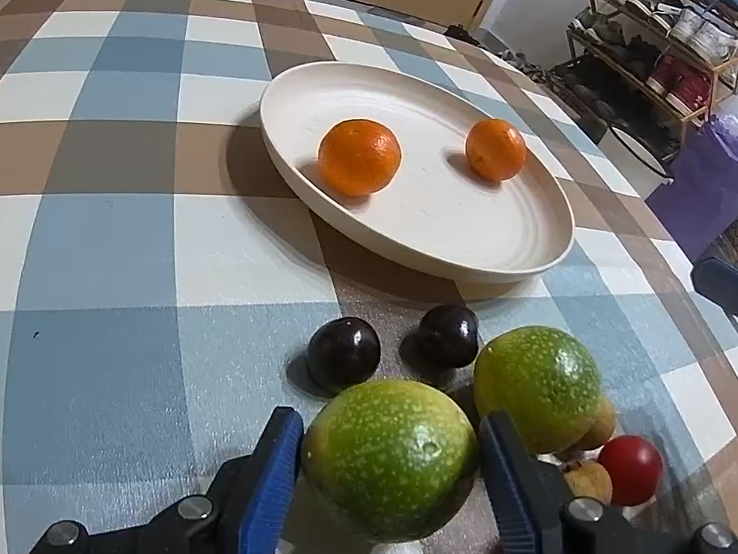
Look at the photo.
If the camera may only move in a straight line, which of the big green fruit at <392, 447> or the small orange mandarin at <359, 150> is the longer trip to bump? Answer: The small orange mandarin
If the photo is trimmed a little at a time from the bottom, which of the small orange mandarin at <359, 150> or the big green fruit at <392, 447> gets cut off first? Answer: The big green fruit
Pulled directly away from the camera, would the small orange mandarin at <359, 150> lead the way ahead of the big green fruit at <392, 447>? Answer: Yes
